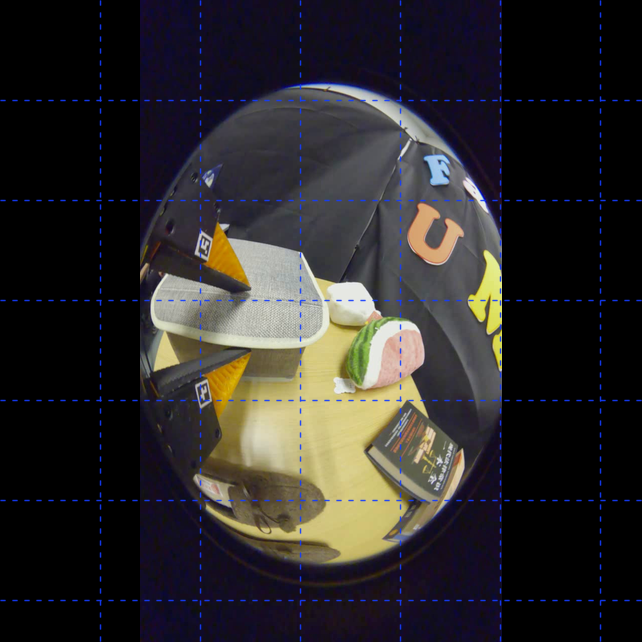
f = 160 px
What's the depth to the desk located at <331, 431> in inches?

9.6 inches

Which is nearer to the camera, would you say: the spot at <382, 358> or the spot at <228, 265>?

the spot at <228, 265>

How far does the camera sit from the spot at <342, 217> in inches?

31.0 inches

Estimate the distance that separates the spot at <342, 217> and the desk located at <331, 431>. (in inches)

39.3 inches

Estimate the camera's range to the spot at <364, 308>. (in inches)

16.8 inches

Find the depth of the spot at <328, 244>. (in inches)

35.2 inches

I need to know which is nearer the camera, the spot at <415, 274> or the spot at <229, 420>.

the spot at <229, 420>

